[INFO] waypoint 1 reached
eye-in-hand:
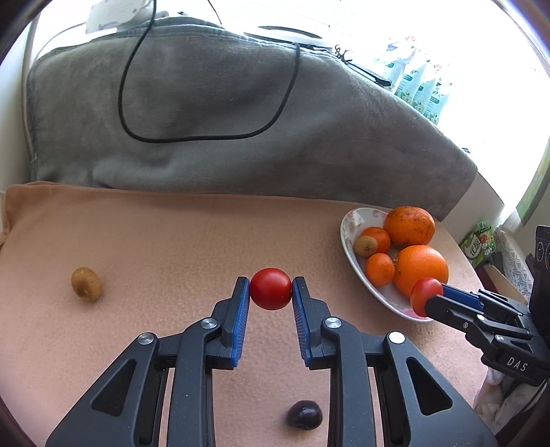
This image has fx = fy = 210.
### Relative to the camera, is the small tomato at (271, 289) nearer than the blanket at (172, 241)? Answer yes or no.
Yes

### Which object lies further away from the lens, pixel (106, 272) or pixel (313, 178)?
pixel (313, 178)

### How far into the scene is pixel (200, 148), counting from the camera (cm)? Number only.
19.7

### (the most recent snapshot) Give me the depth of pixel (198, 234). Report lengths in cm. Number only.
20.4

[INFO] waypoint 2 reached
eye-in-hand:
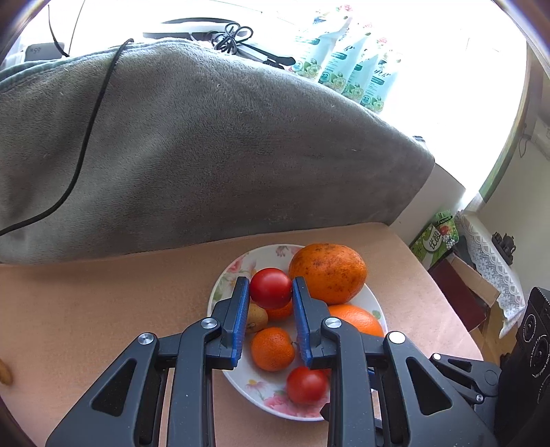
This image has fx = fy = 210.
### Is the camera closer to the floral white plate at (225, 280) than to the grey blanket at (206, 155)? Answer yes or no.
No

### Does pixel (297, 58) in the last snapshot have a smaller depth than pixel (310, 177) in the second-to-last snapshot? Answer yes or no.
No

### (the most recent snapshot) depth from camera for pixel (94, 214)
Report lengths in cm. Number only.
11.7

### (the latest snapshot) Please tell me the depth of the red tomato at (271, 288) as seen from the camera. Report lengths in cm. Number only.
11.5

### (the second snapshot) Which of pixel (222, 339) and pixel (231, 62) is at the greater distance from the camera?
pixel (231, 62)

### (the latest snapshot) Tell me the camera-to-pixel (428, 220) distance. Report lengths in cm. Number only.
60.3

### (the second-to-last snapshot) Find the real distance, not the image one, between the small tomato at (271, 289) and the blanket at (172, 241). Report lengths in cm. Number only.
12.4

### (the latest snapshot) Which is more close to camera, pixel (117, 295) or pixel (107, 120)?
pixel (107, 120)

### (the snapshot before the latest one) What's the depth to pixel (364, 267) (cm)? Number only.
21.5

